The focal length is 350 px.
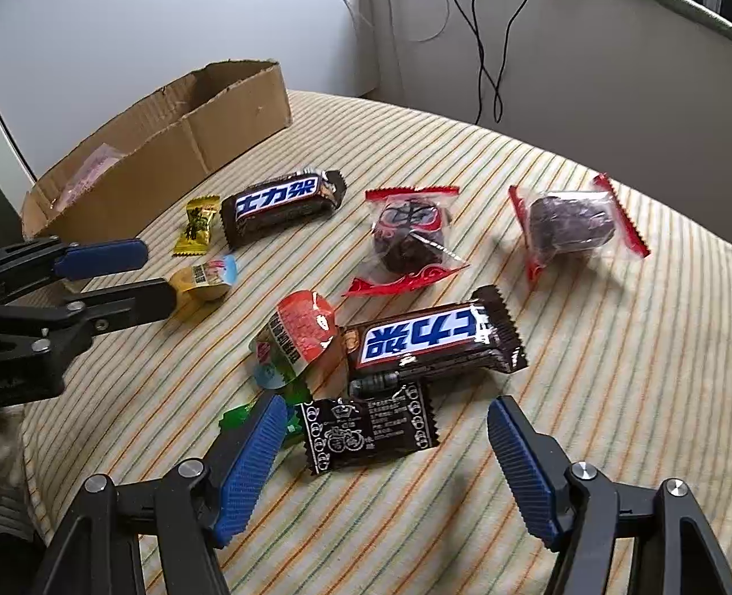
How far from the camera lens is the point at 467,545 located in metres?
0.100

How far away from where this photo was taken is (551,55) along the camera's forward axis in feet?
1.251

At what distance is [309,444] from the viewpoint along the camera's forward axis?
0.401 feet

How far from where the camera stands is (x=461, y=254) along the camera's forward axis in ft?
0.601

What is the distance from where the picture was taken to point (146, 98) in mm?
300

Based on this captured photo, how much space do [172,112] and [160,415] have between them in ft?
1.184

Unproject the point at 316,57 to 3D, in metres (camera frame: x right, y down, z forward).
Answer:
(-0.090, -0.416, 0.502)

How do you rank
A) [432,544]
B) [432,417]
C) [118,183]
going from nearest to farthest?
[432,544] → [432,417] → [118,183]

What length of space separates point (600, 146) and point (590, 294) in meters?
0.445

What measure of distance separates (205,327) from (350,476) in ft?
0.351

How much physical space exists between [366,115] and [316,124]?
4.6cm

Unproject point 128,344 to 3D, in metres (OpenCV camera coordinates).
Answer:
(-0.140, 0.026, 0.171)

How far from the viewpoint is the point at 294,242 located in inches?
7.99

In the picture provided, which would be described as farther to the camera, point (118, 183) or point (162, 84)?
point (162, 84)

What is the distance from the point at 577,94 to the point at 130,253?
1.919 ft

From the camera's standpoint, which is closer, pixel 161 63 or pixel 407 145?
pixel 407 145

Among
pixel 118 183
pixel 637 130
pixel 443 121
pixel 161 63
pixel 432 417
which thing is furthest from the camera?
pixel 637 130

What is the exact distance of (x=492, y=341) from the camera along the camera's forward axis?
0.432ft

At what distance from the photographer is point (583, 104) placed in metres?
0.405

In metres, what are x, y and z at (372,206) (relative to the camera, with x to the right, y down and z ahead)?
(0.004, -0.056, 0.210)

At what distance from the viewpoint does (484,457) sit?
121 millimetres

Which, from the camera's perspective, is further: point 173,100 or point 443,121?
point 173,100

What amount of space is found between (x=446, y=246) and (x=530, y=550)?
13.7 centimetres
